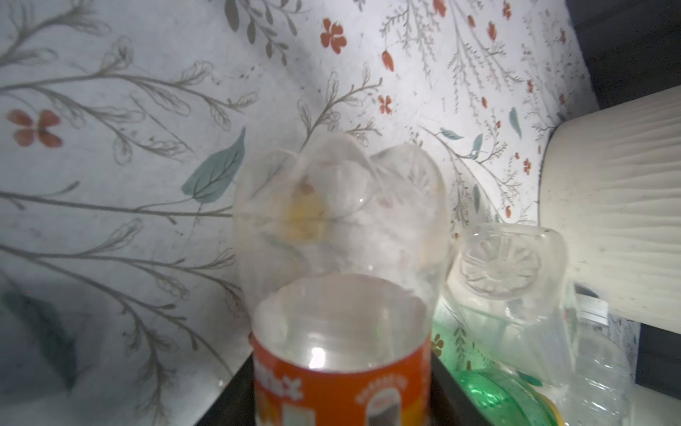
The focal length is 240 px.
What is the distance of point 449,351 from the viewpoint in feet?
0.585

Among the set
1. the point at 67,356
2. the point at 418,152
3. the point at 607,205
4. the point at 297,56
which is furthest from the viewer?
the point at 607,205

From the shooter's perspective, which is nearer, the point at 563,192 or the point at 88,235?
the point at 88,235

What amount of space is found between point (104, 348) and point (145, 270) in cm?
2.6

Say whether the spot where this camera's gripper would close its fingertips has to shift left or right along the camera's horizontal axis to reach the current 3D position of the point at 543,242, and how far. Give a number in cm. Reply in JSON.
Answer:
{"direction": "right", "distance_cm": 11.0}

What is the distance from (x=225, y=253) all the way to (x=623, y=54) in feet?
1.894

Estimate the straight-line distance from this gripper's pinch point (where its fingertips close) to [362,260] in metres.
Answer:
0.051

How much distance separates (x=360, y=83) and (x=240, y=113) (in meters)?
0.071

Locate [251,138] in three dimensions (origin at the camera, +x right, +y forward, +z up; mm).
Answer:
(-40, 107, 31)

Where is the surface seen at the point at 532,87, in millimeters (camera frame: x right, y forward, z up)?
(206, 256, 126)

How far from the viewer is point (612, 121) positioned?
0.238 metres

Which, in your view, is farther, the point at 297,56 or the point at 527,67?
the point at 527,67

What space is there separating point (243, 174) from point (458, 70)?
0.595 ft

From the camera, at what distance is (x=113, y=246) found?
0.273 ft

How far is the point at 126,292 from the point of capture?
8.5cm

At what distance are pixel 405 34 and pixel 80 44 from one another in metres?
0.163

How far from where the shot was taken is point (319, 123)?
125 mm

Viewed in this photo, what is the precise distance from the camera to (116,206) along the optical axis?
0.274 feet

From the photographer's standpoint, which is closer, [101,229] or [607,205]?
[101,229]

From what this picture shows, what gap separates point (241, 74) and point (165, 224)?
0.220 ft

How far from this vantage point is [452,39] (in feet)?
0.606

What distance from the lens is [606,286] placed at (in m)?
0.230

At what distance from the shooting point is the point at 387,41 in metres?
0.149

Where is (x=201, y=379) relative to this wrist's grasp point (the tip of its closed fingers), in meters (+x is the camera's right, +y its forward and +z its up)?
(-0.055, 0.002, -0.012)

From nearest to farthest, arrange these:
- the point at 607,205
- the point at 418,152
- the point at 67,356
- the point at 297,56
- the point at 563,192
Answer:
the point at 67,356 < the point at 297,56 < the point at 418,152 < the point at 607,205 < the point at 563,192

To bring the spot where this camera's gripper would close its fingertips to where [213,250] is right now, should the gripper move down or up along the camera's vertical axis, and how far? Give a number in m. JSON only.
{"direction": "up", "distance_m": 0.037}

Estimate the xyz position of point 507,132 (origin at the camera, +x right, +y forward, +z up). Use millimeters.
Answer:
(158, 227, 71)
